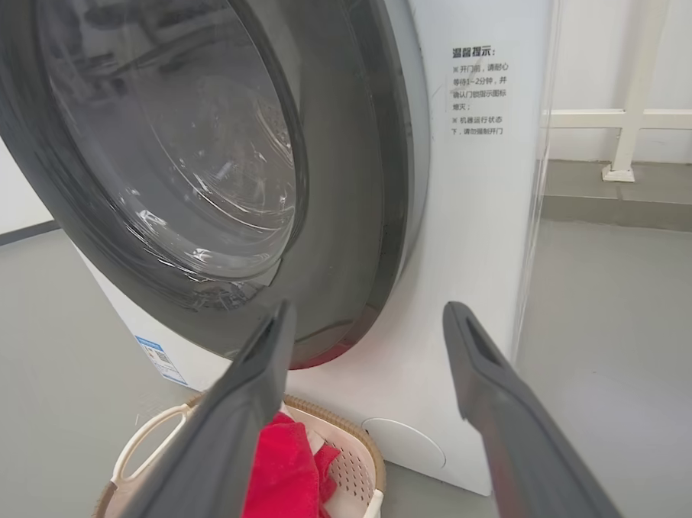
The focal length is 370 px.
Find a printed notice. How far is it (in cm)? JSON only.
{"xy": [478, 78], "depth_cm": 21.3}
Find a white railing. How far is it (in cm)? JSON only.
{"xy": [635, 117], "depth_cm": 94.7}
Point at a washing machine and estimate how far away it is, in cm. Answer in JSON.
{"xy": [322, 74], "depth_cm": 20.4}
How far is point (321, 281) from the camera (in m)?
0.304
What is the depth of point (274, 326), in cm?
9.6
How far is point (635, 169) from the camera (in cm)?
109.4
